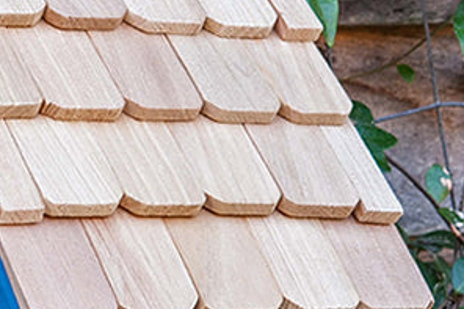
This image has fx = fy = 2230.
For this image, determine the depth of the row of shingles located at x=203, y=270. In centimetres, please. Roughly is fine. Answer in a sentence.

The camera sees the row of shingles located at x=203, y=270 at a depth of 82 centimetres.

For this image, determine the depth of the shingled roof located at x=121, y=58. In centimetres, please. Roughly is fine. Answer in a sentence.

The camera sees the shingled roof located at x=121, y=58 at a depth of 87 centimetres.

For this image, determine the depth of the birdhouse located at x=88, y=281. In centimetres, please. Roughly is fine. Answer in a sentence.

The camera sees the birdhouse located at x=88, y=281 at a depth of 80 centimetres.

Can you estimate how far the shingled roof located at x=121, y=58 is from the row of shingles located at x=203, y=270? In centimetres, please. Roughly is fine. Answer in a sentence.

The shingled roof located at x=121, y=58 lies at a distance from the row of shingles located at x=203, y=270 of about 10 centimetres.

